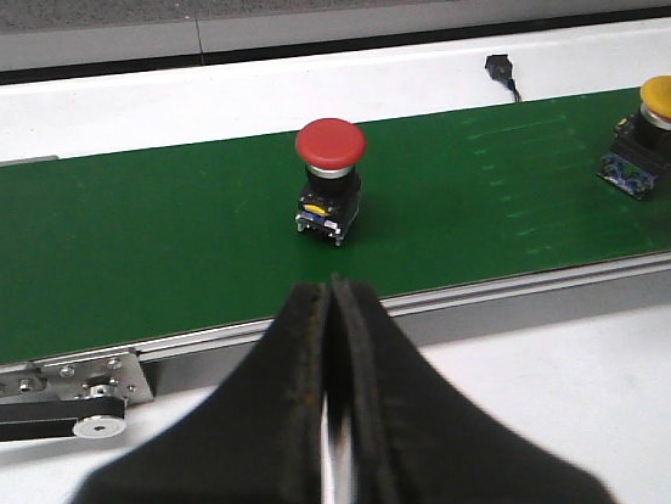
<question>Is the red button seen at (x=330, y=144) too wide for fingers limited to a 1.6 centimeters opening? Return JSON.</question>
<answer>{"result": true}</answer>
<question>Without touching the camera, which way should the long green belt seen at (x=69, y=255) be moved sideways so that it's centred horizontally in the frame? Return JSON.</question>
<answer>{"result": "right"}</answer>
<question>The long green belt seen at (x=69, y=255) stays where it is. Does the red button seen at (x=330, y=144) need to be moved left or right to reach it? Return JSON.</question>
<answer>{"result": "left"}</answer>
<question>Image-space vertical direction needed to move the long green belt seen at (x=69, y=255) onto the red button seen at (x=330, y=144): up or down? Return JSON.</question>
<answer>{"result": "up"}</answer>
